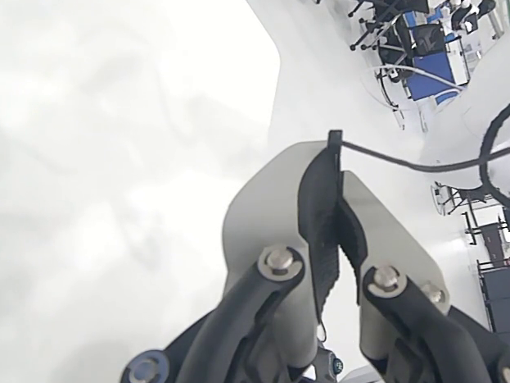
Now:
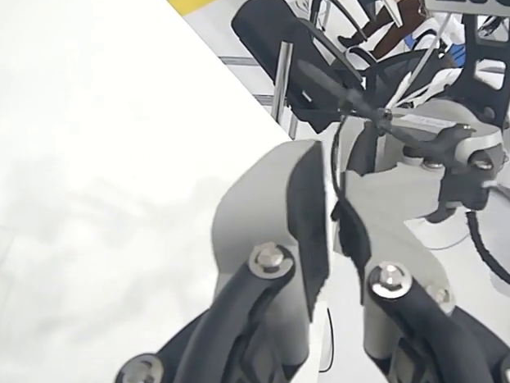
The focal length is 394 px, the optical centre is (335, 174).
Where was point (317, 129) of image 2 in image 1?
out of view
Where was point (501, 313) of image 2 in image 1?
[397, 180]
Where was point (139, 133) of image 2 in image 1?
out of view
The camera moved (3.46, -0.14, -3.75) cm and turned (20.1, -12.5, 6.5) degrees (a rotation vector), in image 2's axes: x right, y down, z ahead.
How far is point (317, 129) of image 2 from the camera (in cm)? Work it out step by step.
In image 1: out of view, so can't triangulate
Depth by eye: about 133.3 cm
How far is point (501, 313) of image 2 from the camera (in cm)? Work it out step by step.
In image 1: (397, 180)
Lens distortion: small
Corrected for the turn = (397, 180) rotated by (-20.1, 12.5, -6.5) degrees = (507, 317)
Disparity in x = 507 - 501 = 6 px, too small to triangulate
Depth by eye: about 396.6 cm
